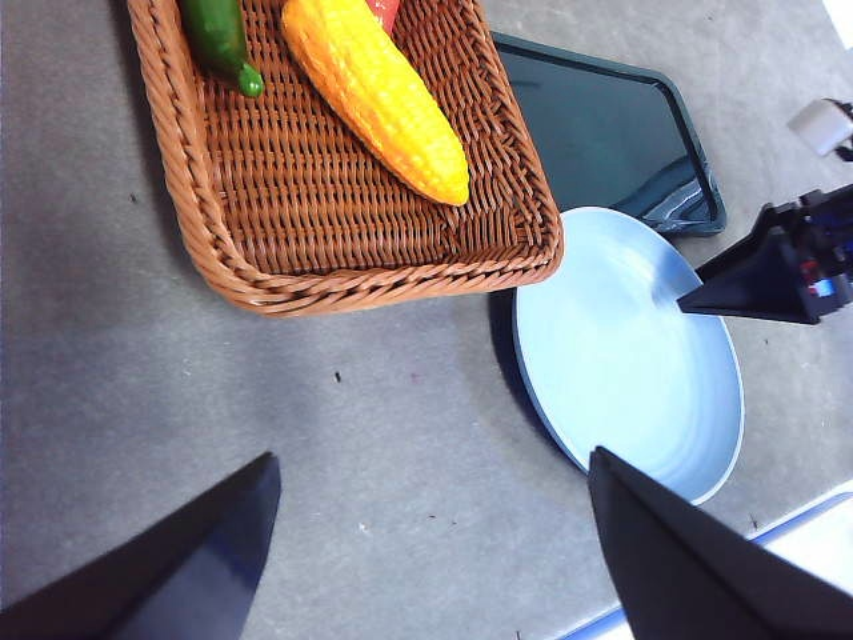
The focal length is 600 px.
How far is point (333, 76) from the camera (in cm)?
31.2
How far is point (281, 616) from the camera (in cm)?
25.3
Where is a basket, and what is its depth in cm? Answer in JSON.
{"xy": [388, 272], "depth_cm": 26.0}
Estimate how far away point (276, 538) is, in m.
0.262
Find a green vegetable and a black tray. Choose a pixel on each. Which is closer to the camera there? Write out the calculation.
Green vegetable: pixel (220, 39), depth: about 28.5 cm
Black tray: pixel (599, 127), depth: about 49.5 cm
Compare the depths: 28.5 < 49.5
Answer: green vegetable
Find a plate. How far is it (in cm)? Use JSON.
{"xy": [627, 360], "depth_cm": 41.7}
